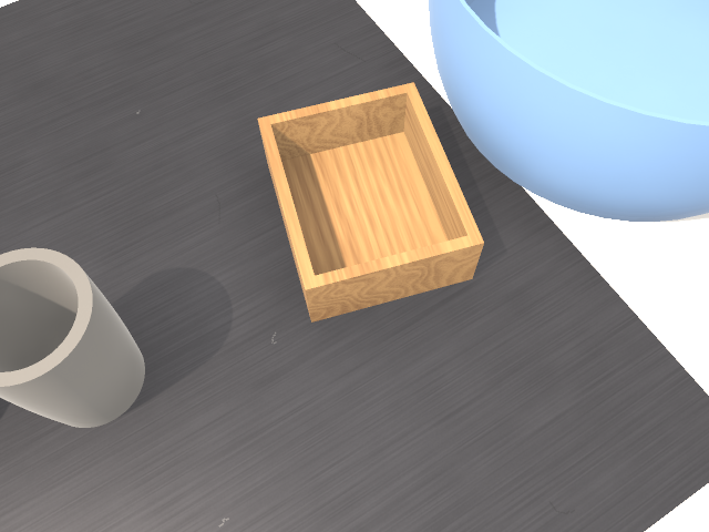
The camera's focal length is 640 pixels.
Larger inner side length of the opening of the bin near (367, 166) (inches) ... 3 inches
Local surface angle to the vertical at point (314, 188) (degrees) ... 90 deg
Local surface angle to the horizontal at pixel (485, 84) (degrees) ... 87 deg
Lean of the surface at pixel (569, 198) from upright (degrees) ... 20 deg
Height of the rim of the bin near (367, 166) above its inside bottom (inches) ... 1 inch
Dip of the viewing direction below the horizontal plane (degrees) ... 63 deg
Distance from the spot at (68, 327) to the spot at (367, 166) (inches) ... 6 inches
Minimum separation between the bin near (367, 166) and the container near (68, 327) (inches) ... 3 inches
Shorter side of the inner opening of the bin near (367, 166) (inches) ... 3 inches
